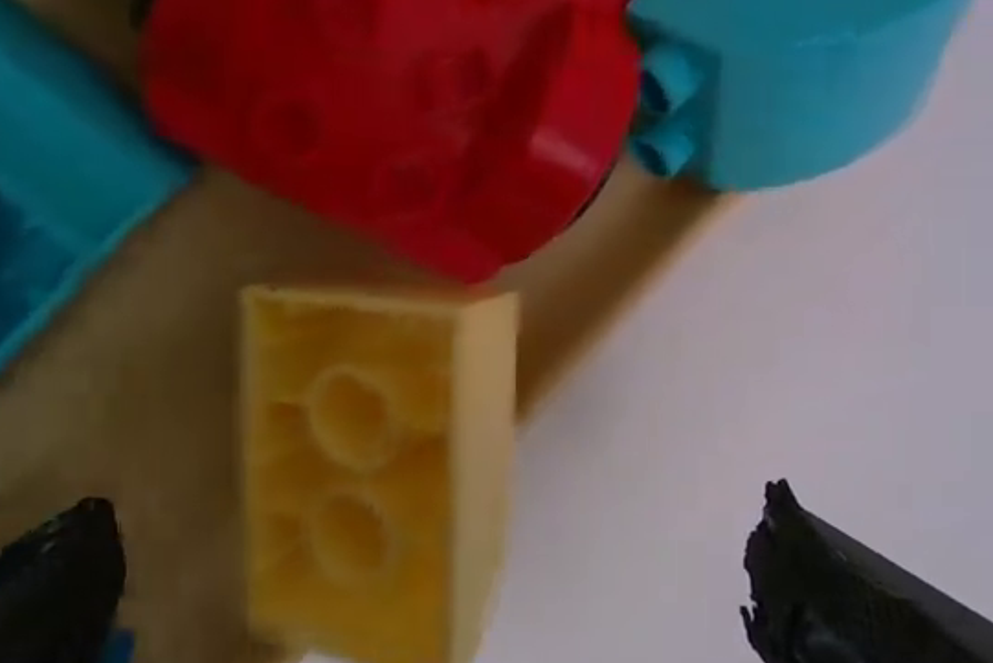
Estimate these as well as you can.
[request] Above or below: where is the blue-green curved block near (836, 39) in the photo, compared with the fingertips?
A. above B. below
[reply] A
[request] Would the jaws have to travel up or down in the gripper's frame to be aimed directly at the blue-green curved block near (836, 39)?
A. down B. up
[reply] B
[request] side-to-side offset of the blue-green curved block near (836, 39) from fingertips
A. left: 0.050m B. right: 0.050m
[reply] B
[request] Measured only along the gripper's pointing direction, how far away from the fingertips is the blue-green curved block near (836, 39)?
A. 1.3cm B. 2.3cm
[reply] B
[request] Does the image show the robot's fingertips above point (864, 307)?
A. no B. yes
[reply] A
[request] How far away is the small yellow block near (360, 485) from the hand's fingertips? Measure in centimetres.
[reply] 1.4cm
